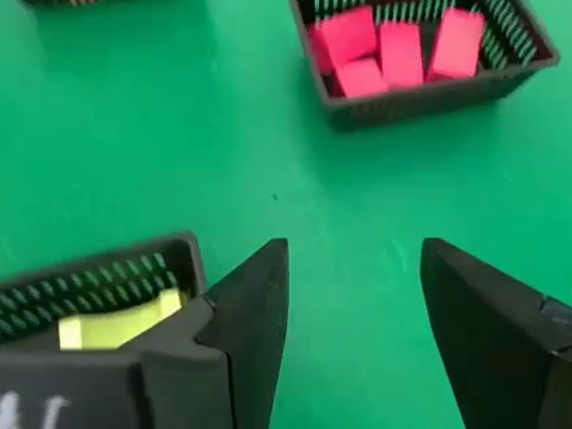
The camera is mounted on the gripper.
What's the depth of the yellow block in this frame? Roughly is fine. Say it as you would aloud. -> Twenty-two centimetres.
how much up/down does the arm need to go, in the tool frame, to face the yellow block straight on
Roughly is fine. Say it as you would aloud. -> Down: nine centimetres.
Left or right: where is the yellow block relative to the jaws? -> Left.
